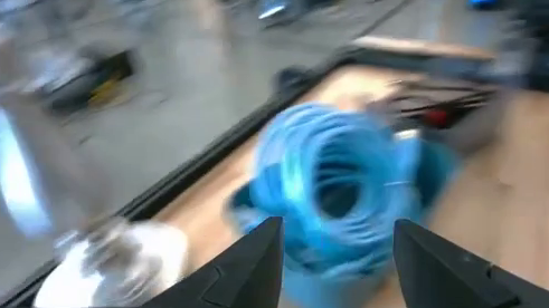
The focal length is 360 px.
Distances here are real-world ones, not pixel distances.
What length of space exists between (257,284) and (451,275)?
0.039 m

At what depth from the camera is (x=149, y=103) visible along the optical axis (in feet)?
9.172

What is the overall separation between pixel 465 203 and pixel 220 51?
3361 millimetres

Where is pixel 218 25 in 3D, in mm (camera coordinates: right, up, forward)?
(-620, 1454, 4223)

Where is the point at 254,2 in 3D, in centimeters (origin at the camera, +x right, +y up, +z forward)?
(-21.6, 170.3, 418.6)

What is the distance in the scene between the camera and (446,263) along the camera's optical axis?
7.2cm

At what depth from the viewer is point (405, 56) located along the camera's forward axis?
0.718m

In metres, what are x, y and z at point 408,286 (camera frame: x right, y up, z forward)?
(0.035, -0.034, 0.090)

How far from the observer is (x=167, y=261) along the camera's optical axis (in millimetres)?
336

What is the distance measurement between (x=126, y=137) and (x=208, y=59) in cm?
127.6

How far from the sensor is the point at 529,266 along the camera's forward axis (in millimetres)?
308

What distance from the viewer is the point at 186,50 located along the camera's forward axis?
3.641m

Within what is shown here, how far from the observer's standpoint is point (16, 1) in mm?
3820

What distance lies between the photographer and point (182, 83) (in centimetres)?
301.8

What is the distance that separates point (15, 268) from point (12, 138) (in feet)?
5.673

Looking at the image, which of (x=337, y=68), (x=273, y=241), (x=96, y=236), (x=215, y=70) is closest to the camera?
(x=273, y=241)

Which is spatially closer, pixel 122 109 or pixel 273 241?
pixel 273 241

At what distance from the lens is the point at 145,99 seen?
283.9 centimetres

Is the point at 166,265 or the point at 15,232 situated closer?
the point at 166,265

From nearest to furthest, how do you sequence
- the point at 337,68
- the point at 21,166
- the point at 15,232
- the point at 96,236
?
1. the point at 21,166
2. the point at 96,236
3. the point at 337,68
4. the point at 15,232

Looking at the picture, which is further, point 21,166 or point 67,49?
point 67,49

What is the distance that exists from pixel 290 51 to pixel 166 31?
66.01 inches

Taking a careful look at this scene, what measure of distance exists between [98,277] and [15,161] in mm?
124
